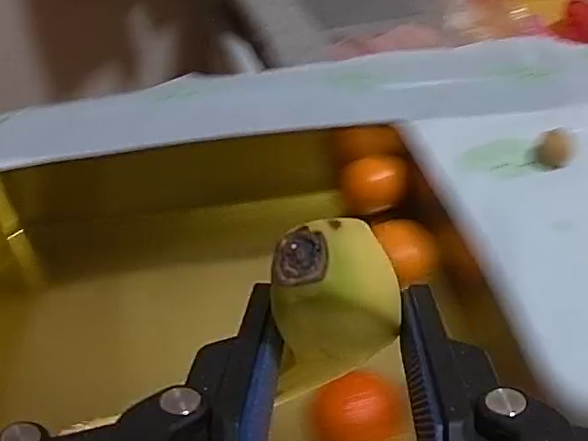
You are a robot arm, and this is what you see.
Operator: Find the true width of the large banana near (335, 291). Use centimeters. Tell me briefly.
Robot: Maybe 2.5 cm.
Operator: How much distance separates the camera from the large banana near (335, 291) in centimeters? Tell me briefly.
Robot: Close to 9.6 cm.
